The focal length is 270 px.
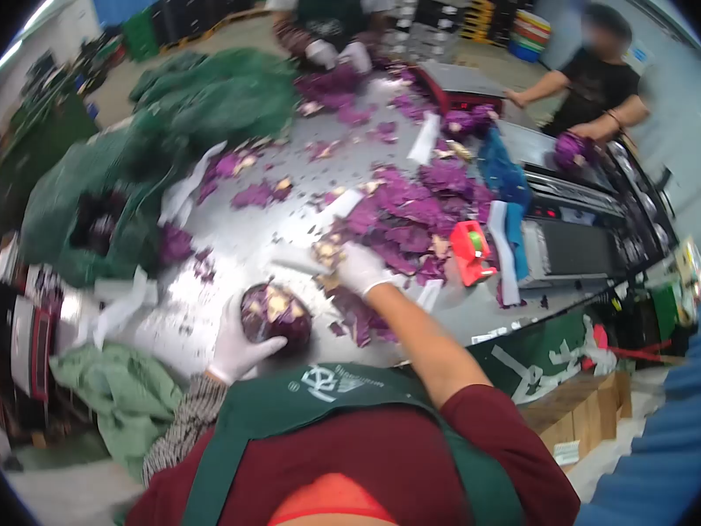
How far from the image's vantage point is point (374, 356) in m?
0.493

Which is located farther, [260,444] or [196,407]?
[196,407]

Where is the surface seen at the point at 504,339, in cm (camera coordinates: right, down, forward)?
(88.9, 44.5, 132.4)

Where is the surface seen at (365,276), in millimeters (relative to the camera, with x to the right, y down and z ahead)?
(24, 23, 452)

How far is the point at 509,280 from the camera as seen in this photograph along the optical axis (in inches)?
21.68

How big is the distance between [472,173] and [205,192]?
74.2cm

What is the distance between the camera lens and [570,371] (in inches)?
50.13

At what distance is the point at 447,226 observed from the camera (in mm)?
593

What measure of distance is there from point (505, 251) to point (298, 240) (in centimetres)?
48.5

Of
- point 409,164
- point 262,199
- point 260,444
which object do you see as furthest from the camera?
point 409,164

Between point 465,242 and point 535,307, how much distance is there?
0.271 m

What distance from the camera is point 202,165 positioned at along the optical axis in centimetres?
61.0

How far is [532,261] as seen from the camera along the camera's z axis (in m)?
0.503

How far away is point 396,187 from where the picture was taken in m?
0.651

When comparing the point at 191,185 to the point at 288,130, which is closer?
the point at 191,185

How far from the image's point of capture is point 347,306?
0.526m

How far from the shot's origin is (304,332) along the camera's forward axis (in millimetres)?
422

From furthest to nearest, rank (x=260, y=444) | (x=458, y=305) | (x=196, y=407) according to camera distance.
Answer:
(x=458, y=305), (x=196, y=407), (x=260, y=444)

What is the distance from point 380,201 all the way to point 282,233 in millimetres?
239

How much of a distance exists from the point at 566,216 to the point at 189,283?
94.2 cm

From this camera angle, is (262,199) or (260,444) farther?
(262,199)

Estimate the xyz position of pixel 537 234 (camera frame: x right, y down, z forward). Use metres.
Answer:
(0.433, -0.066, 0.510)

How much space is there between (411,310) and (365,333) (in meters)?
0.161
